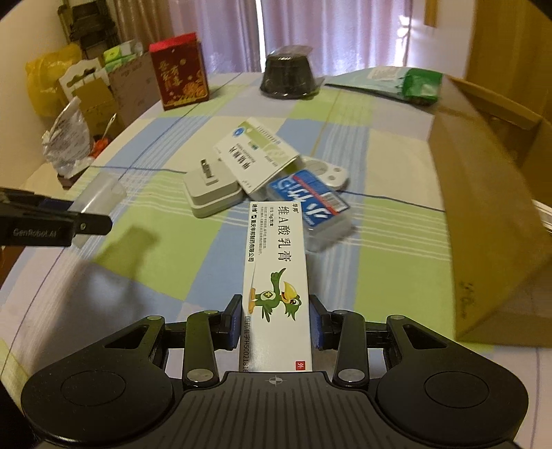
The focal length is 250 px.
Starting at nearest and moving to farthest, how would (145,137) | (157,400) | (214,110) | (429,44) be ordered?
(157,400) → (145,137) → (214,110) → (429,44)

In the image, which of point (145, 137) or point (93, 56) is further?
point (93, 56)

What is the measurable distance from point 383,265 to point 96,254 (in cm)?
31.9

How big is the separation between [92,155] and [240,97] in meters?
0.792

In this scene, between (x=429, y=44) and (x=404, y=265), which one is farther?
(x=429, y=44)

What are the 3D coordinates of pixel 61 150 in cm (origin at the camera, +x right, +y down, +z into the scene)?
(-92.3, -38.8, 78.8)

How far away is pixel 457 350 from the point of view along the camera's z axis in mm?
59

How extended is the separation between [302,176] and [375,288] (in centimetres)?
13.5

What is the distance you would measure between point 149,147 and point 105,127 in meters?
0.869

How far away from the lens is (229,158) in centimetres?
30.6

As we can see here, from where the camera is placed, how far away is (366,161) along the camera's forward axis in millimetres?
325

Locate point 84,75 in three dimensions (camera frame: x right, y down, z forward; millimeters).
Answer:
(-1050, -906, 912)

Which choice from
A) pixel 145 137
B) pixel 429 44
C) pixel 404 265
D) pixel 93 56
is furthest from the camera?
pixel 93 56

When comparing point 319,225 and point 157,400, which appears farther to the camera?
point 319,225

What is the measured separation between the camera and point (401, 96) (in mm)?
441

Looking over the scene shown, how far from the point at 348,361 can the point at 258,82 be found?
643 mm

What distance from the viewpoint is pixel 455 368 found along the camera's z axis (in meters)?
0.051

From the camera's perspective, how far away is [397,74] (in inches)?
17.06

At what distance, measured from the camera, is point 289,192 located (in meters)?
0.252

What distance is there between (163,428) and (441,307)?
23.2 cm

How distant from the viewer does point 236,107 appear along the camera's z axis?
1.505 feet

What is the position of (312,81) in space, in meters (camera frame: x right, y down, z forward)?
(0.078, -0.326, 0.459)

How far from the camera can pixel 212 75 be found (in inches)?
24.41
